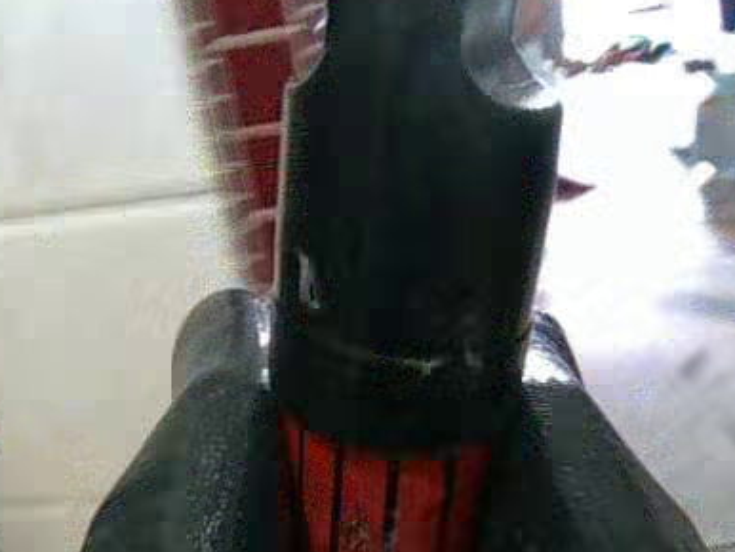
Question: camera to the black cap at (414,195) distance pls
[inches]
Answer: 2.3 in

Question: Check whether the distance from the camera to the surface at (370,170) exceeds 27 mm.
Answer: yes

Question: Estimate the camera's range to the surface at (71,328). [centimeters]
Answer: 49.8 cm

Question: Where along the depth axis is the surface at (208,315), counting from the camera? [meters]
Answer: 0.098 m

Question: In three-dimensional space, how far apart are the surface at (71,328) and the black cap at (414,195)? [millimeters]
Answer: 484 mm

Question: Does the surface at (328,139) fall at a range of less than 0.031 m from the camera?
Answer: no

